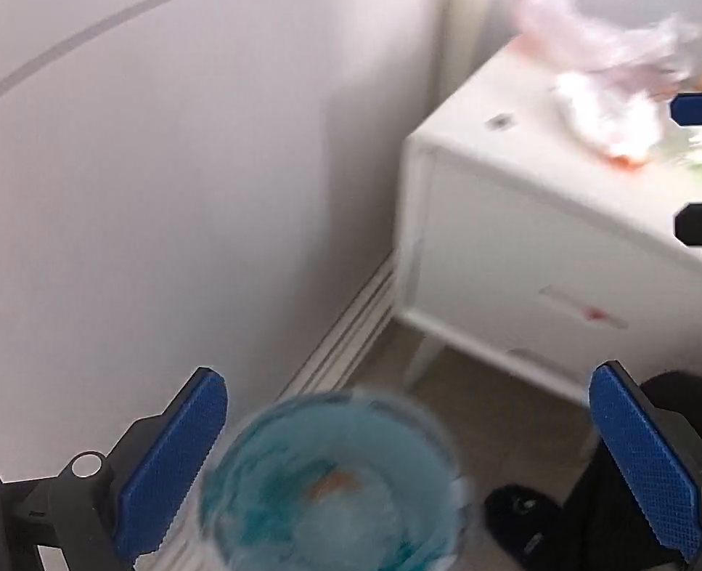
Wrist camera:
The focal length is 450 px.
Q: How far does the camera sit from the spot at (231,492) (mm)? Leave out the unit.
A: 429
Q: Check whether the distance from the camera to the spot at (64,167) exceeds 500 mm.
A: nope
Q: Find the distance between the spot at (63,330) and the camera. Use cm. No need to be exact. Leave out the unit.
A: 27
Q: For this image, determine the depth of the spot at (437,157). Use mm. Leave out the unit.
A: 354
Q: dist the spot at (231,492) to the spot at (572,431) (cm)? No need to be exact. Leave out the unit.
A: 62
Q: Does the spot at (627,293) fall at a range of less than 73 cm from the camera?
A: yep
